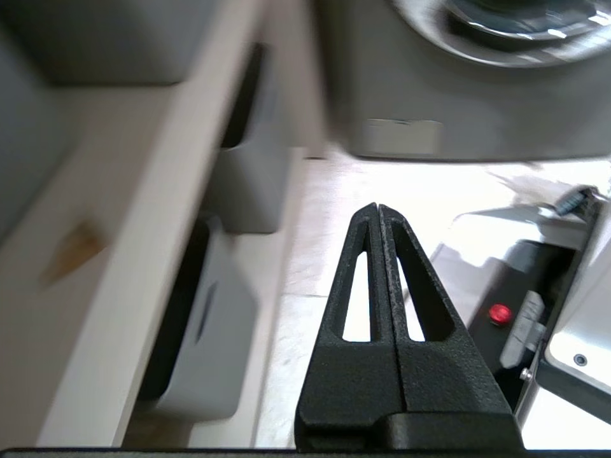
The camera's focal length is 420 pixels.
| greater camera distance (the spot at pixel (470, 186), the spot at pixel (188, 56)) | The spot at pixel (470, 186). |
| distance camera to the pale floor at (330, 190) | 101.6 cm. |
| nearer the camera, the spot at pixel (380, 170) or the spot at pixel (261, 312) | The spot at pixel (261, 312). |
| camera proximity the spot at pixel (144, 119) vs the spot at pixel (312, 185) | The spot at pixel (144, 119). |
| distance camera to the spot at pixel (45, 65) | 56.3 cm. |
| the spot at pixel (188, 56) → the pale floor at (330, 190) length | 51.1 cm. |
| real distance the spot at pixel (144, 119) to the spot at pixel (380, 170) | 59.7 cm. |
